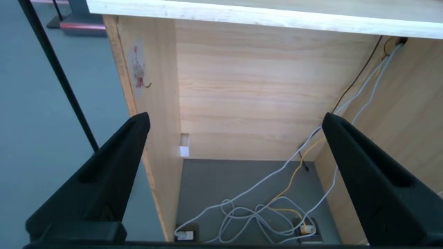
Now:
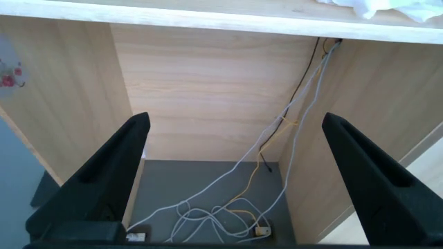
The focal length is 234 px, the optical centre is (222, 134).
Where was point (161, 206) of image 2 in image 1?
[206, 205]
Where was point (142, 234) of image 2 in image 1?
[191, 232]
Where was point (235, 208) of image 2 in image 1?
[278, 207]
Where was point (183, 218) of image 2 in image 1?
[228, 216]
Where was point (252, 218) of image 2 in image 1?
[296, 216]
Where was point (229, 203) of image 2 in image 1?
[271, 201]
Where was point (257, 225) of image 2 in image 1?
[303, 224]
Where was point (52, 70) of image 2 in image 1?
[154, 71]
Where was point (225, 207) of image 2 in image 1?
[268, 206]
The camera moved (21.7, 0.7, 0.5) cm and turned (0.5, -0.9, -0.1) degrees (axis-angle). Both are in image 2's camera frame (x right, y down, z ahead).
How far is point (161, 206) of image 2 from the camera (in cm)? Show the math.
In image 1: (206, 205)
Lens distortion: small
With the camera's turn undone = (206, 205) rotated by (-0.5, 0.9, 0.1) degrees = (210, 207)
Shift in x = 210 - 161 = 49 px
Pixels from centre = 210 - 222 = -12 px
Depth = (focal length × move right - pixels from centre × move ahead) / shift = (234 × 21.7 - (-12) × 0.5) / 49 = (5077.8 - (-6)) / 49 = 5083.8 / 49 = 103.8 cm
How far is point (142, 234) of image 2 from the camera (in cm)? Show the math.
In image 1: (191, 232)
Lens distortion: small
With the camera's turn undone = (191, 232) rotated by (-0.5, 0.9, 0.1) degrees = (194, 234)
Shift in x = 194 - 142 = 52 px
Pixels from centre = 194 - 222 = -28 px
Depth = (focal length × move right - pixels from centre × move ahead) / shift = (234 × 21.7 - (-28) × 0.5) / 52 = (5077.8 - (-14)) / 52 = 5091.8 / 52 = 97.9 cm
